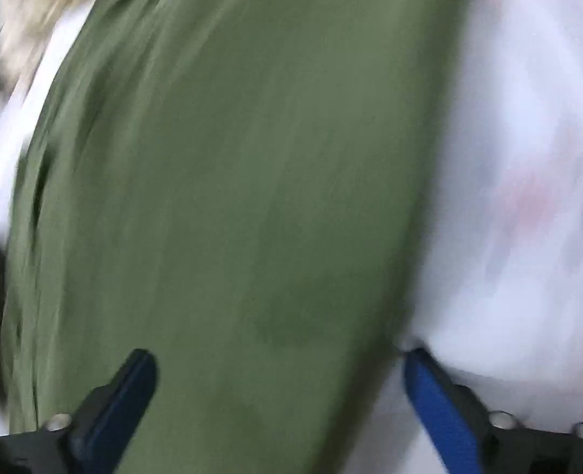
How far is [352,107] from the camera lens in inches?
4.39

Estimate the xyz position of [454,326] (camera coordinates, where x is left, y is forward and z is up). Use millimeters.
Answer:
(-50, 90, -26)

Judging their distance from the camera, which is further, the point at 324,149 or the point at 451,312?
the point at 324,149

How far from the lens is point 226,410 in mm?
125

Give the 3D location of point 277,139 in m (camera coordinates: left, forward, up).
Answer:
(0.005, 0.126, 0.038)

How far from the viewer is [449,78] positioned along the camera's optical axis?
0.10m

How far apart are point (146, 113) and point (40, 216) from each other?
0.763 ft

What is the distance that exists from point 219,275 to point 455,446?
0.345 ft

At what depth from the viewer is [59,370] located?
0.18m

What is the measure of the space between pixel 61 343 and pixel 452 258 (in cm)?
23.5

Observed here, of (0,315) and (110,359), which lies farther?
(0,315)

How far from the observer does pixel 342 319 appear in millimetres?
106

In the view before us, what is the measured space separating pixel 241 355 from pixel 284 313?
0.03 metres

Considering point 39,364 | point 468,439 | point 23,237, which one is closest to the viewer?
point 468,439

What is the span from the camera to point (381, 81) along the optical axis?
10.7 cm

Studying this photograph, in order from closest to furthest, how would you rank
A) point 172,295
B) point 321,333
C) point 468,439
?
point 468,439
point 321,333
point 172,295

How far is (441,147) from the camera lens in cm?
9.6

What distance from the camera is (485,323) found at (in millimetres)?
85

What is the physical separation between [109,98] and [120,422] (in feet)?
0.60

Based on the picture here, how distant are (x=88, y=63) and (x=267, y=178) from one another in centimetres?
30.1

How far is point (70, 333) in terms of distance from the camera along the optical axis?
0.18 metres

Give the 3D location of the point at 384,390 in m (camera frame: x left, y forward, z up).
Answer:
(-0.032, 0.100, -0.051)

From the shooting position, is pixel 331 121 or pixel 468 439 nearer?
pixel 468 439
